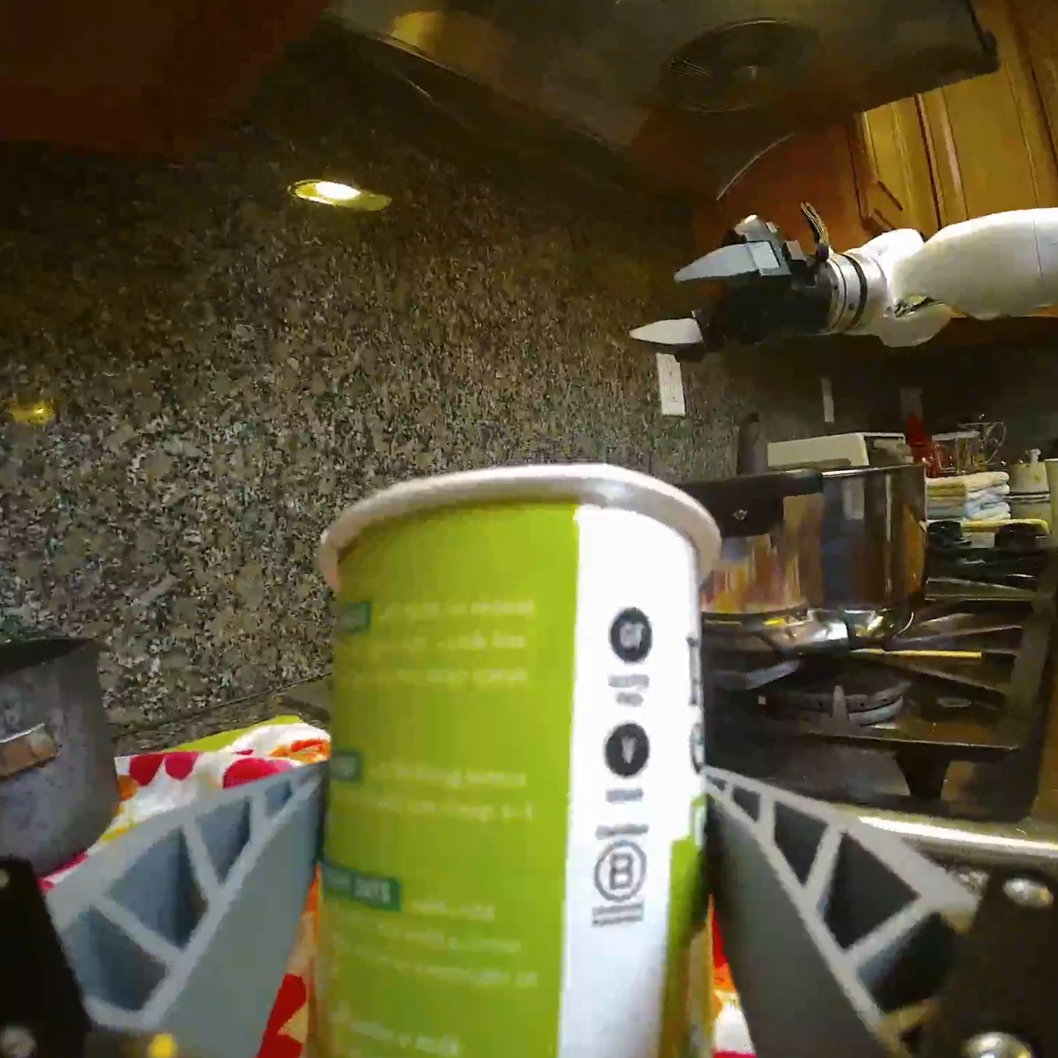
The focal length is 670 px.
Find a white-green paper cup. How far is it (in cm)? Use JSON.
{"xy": [511, 997], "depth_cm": 8.0}
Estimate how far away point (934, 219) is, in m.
1.358
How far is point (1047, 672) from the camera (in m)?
0.373
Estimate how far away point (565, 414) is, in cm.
87.1
